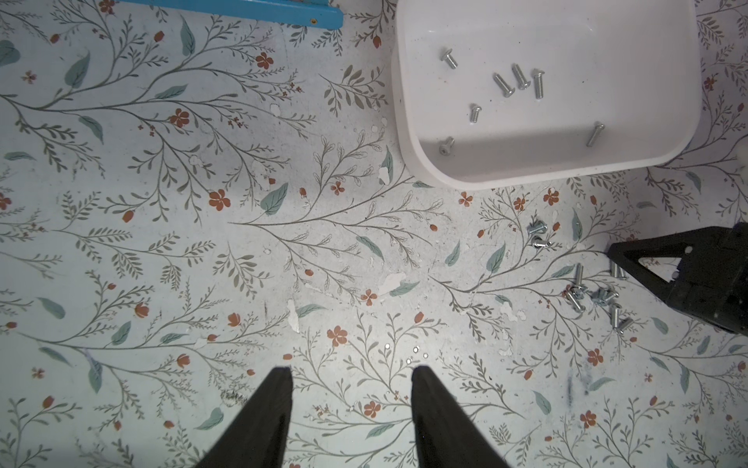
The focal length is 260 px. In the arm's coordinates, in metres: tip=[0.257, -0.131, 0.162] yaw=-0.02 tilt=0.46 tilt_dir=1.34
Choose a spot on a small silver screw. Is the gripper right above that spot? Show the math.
Small silver screw: pixel (538, 73)
Going straight down, the gripper lands at: (341, 285)
Error right in the picture ≈ 0.192 m
Error up in the picture ≈ 0.191 m
Picture right, in the arm's axes = (cos(yaw), sin(yaw)) = (cos(-0.02), sin(-0.02)) = (1.000, -0.020)
Picture up, in the arm's axes = (-sin(yaw), cos(yaw)) = (0.020, 1.000)
Move = error right × picture right + error up × picture up = 0.192 × (1.000, -0.020) + 0.191 × (0.020, 1.000) = (0.196, 0.187) m
Target = tip + move = (0.257, -0.131) + (0.196, 0.187) = (0.453, 0.056) m
Length of the move = √(0.196² + 0.187²) = 0.271 m
Lined up (within 0.02 m)? 0.271 ≥ 0.02, so no
